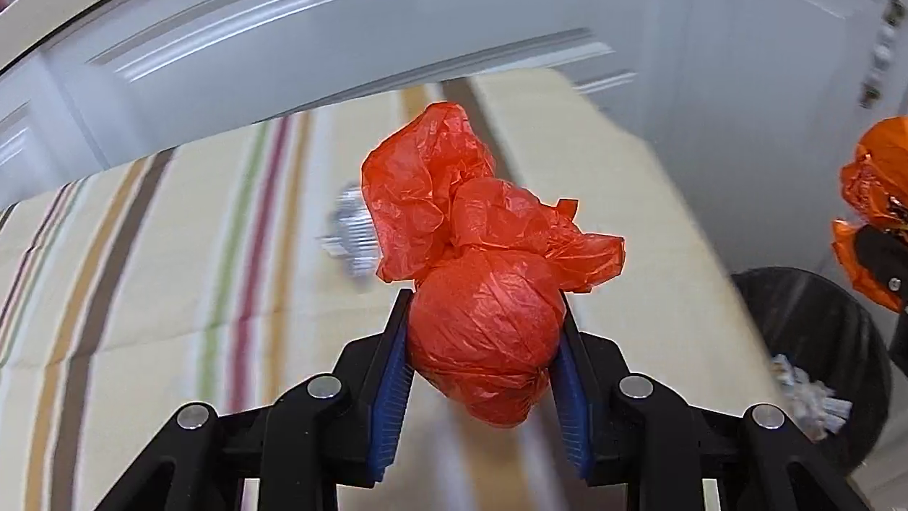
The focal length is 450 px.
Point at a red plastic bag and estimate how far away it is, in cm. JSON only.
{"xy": [491, 256], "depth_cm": 10.0}
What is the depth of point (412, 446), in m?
0.156
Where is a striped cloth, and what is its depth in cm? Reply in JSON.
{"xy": [166, 280], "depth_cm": 23.2}
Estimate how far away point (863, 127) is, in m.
0.345
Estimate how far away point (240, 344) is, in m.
0.196
